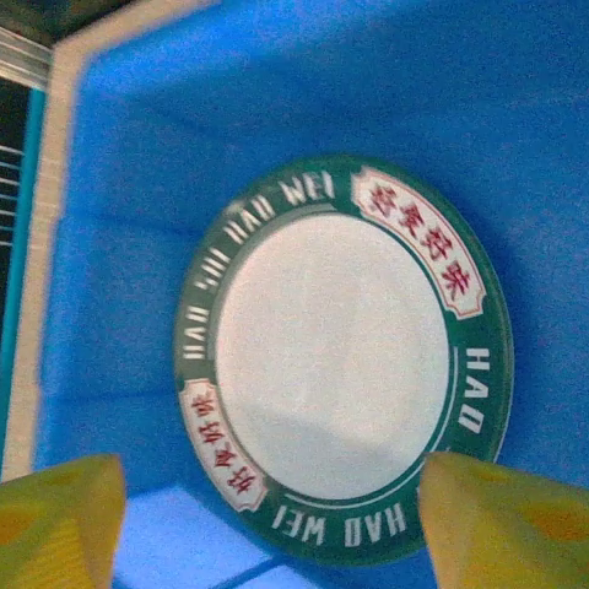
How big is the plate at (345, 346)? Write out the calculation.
Real size: about 17.2 cm
Edge pixels: (343, 156), (343, 565)
Size in the image = 565 - 156 = 409 px
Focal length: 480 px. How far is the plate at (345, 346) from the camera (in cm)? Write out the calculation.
Depth = focal length * real size / size in the image = 480 * 17.2 / 409 = 20.2 cm
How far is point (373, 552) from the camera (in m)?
0.189
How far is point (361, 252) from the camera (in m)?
0.212
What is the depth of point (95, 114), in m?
0.228
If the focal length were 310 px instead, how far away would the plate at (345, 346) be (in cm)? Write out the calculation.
Depth = focal length * real size / size in the image = 310 * 17.2 / 409 = 13.0 cm
